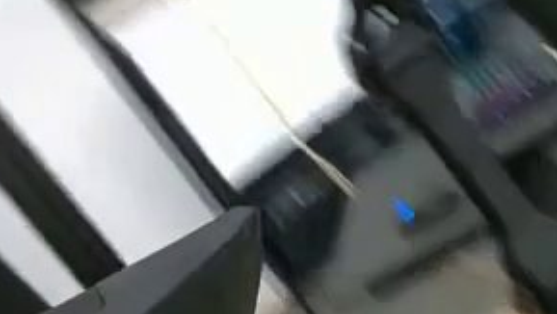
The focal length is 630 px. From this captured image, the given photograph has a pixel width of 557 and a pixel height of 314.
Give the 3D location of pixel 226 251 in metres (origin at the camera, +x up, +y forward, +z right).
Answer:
(-0.013, 0.091, -0.007)

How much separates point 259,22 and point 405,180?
1915mm

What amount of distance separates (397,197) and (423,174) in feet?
0.249

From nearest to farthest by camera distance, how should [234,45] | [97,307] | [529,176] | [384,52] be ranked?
[97,307], [384,52], [529,176], [234,45]

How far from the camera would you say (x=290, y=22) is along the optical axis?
310.7 centimetres

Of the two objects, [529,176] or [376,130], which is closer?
[529,176]

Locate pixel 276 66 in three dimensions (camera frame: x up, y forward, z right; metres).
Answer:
(0.450, 3.137, 0.003)

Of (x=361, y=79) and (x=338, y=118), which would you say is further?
(x=338, y=118)

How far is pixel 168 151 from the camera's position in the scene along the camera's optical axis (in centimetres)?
344.4

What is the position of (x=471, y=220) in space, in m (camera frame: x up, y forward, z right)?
(-0.105, 0.998, 0.318)

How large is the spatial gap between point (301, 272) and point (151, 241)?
82.5 centimetres

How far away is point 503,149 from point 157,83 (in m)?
2.429

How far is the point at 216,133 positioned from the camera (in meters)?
3.180

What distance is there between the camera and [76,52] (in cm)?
332.4

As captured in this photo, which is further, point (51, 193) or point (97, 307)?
point (51, 193)

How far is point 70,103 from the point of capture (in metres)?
3.264

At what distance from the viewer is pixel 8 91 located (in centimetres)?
317.8

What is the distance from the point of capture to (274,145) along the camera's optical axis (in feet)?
10.492

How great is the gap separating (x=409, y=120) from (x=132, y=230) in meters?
2.823

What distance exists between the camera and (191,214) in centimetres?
340.2

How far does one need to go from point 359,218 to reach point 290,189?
206.5 cm

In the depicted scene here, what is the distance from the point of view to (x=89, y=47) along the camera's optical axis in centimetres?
336.4

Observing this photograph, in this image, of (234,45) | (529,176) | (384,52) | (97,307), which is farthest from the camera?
(234,45)
